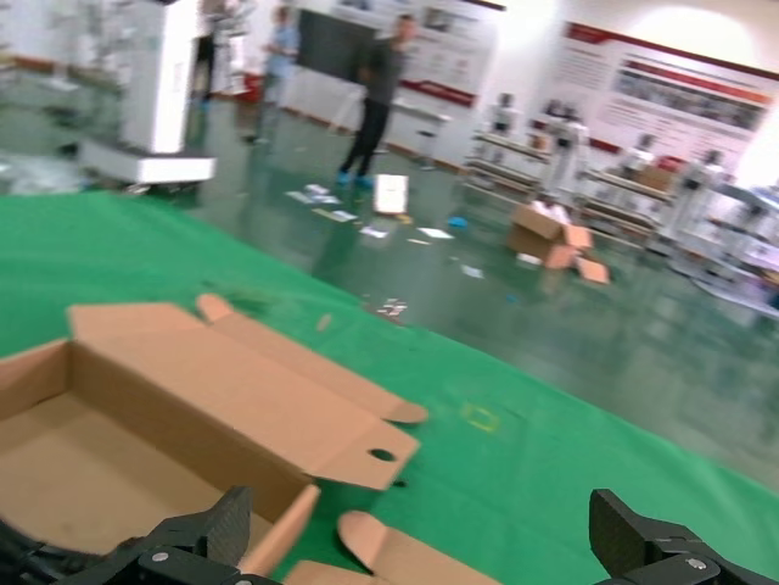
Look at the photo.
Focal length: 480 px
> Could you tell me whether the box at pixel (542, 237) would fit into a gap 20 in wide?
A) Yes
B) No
A) Yes
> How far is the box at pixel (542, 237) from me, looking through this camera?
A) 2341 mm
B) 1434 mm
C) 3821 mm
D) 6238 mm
C) 3821 mm
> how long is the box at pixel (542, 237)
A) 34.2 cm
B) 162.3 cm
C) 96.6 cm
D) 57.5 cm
D) 57.5 cm
